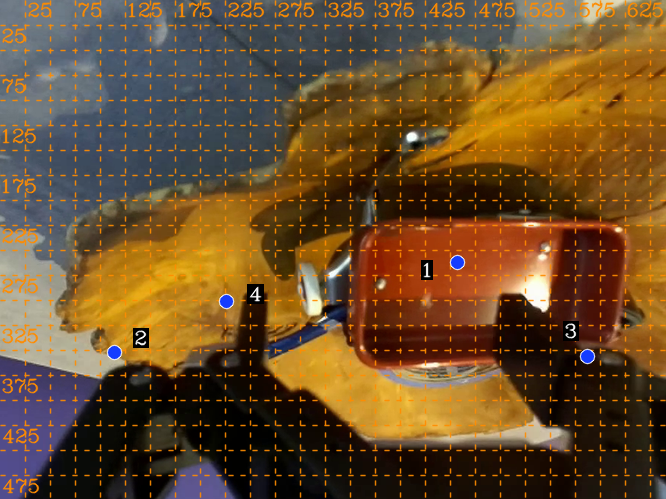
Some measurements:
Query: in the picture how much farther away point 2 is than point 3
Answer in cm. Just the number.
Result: 7.2
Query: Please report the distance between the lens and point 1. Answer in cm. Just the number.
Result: 19.3
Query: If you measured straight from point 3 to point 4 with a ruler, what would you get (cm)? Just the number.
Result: 12.4
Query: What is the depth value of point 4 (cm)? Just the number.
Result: 20.4
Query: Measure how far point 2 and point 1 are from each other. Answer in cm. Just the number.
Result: 13.1
